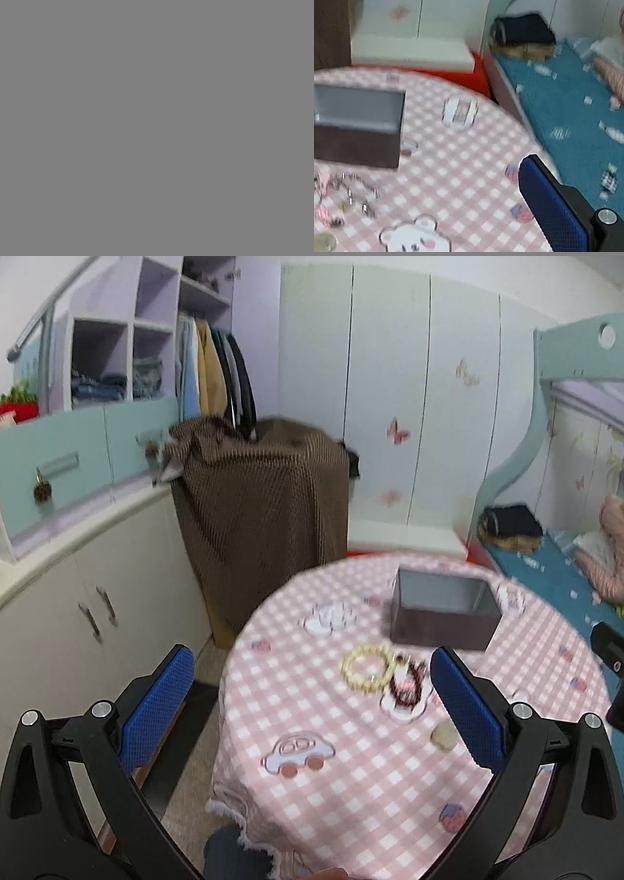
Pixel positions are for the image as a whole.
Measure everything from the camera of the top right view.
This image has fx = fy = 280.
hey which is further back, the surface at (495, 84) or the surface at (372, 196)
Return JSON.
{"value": "surface at (495, 84)"}
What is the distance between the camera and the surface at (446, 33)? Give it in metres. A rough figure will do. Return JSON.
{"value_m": 1.5}
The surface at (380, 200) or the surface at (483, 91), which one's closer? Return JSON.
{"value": "surface at (380, 200)"}
